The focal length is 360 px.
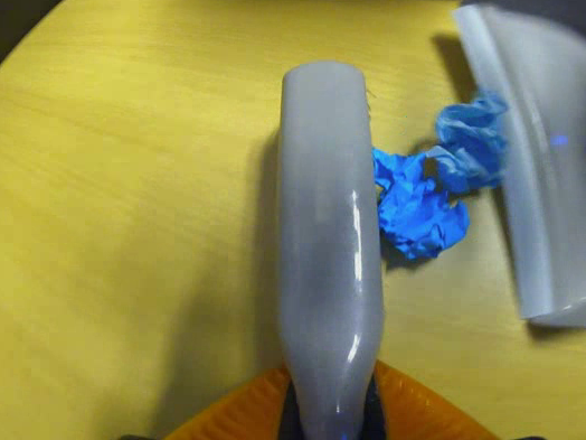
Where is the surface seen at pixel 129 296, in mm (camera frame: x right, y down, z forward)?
(-81, 42, 159)

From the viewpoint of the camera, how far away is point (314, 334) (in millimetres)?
103

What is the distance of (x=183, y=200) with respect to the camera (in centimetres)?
16.6

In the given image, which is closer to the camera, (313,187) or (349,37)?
(313,187)

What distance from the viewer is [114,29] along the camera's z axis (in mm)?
219

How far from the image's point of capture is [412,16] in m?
0.18

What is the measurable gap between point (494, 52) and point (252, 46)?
5.40 inches

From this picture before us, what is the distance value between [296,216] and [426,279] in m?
0.07

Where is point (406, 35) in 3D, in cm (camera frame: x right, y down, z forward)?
(6.5, -12.5, 17.9)

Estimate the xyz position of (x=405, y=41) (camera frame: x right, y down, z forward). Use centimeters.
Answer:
(6.3, -11.8, 17.7)

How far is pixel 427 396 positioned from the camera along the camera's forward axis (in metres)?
0.10

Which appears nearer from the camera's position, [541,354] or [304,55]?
[541,354]

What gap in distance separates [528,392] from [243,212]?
0.17 m

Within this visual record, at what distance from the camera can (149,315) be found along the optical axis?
155 mm

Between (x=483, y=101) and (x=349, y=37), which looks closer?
(x=483, y=101)

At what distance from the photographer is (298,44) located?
0.19 m

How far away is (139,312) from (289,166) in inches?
4.25

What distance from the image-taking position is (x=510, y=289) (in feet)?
0.44

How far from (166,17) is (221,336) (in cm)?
24.0

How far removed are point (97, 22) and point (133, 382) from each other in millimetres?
299

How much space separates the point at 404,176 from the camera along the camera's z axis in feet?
0.41
